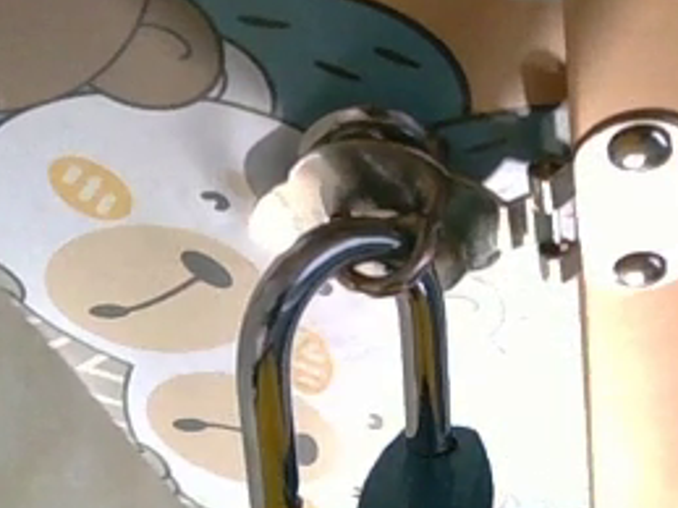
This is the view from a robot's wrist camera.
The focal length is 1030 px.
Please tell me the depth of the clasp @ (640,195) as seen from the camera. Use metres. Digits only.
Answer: 0.080
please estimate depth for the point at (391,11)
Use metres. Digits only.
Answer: 0.072
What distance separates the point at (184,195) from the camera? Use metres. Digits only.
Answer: 0.095
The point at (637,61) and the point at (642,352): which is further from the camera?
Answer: point at (642,352)
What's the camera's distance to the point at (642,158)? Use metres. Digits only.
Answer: 0.077
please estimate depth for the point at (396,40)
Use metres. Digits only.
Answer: 0.074
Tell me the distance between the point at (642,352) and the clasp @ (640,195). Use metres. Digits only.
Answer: 0.027
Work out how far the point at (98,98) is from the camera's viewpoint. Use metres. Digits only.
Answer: 0.085
